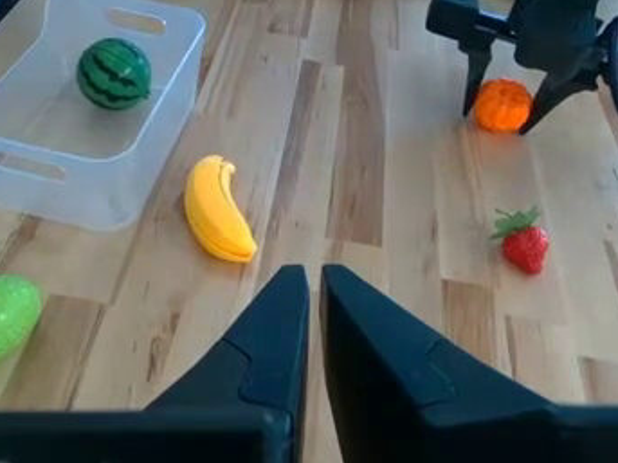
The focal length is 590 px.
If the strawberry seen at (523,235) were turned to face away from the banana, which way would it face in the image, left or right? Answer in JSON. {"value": "right"}
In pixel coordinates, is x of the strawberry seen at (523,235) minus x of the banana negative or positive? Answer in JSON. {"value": "positive"}
